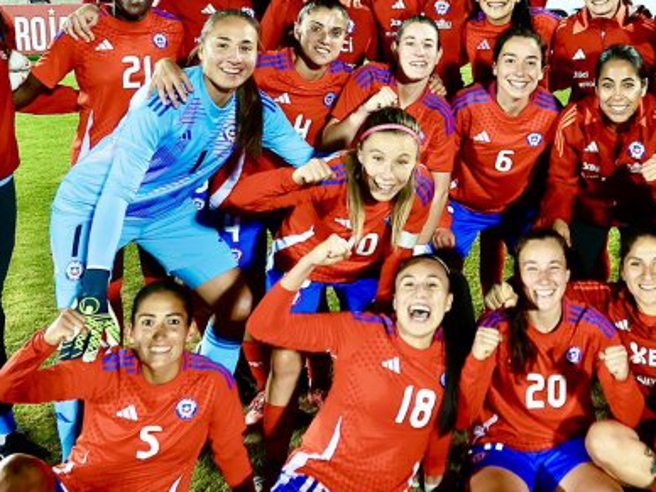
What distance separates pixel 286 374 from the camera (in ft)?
14.3

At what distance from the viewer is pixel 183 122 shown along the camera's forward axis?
424 cm

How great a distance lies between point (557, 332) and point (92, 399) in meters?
1.74

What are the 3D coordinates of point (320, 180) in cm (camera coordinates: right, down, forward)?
(-3, -28, 417)

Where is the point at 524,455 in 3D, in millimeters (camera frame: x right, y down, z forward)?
(754, 803, 3705)

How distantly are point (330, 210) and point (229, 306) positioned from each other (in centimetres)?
63

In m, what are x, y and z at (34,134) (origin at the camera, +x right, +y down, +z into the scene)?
(-3.95, -1.51, 13.95)

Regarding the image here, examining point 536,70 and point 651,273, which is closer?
point 651,273

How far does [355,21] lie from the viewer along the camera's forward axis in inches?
239

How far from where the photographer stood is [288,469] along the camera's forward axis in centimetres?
353

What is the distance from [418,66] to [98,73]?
159 centimetres

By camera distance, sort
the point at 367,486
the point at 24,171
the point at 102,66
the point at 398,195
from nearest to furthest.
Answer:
the point at 367,486, the point at 398,195, the point at 102,66, the point at 24,171

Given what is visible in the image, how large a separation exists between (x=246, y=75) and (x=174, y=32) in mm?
1154

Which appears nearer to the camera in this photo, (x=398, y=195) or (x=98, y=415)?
(x=98, y=415)

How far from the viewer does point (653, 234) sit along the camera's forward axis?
153 inches

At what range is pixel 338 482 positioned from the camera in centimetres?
345

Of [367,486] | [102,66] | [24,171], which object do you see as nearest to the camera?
[367,486]

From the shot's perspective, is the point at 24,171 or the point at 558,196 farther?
the point at 24,171

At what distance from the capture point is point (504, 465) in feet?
12.0

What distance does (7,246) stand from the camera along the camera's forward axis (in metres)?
4.69

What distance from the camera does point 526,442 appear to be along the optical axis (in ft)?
12.2

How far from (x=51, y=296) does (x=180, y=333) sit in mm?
3635

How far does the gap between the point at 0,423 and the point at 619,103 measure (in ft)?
10.4
